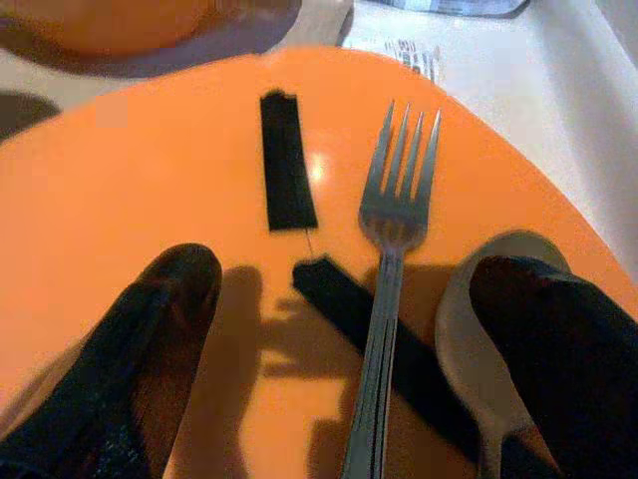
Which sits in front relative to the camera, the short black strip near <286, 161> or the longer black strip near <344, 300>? the longer black strip
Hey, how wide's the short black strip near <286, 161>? 1.5 cm
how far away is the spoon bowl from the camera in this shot 10.2 cm
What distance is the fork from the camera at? 11.3 cm
